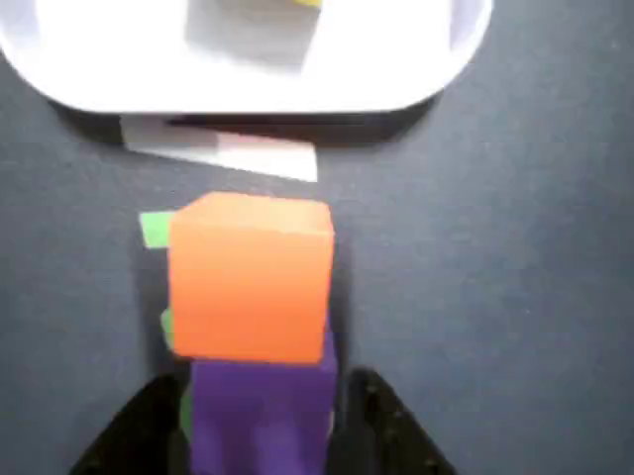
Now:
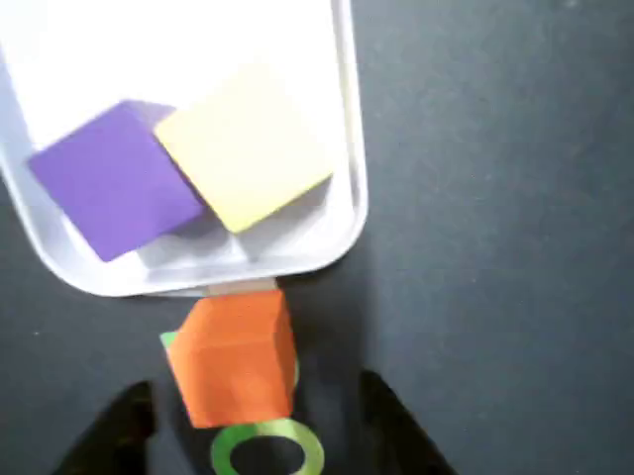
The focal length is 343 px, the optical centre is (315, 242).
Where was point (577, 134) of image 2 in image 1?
out of view
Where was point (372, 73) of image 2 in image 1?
out of view
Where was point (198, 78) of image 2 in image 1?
out of view
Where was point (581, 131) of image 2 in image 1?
out of view
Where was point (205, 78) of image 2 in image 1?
out of view
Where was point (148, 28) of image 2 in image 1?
out of view
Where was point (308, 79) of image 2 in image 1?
out of view
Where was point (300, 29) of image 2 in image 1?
out of view
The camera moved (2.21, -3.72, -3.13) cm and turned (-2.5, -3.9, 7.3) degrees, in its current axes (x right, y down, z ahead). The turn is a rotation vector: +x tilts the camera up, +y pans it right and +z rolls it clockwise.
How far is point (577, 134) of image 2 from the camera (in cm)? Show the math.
Match in image 1: out of view, so can't triangulate
Depth ≈ 14.3 cm
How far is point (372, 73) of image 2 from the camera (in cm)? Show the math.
Match in image 1: out of view, so can't triangulate
Depth ≈ 13.5 cm
